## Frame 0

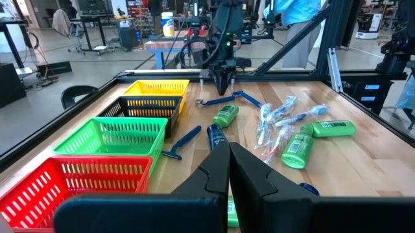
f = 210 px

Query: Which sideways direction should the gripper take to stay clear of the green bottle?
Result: left
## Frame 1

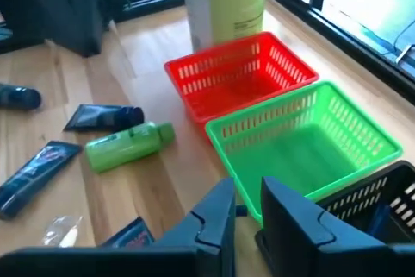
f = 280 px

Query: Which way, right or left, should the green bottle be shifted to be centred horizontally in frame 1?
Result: right
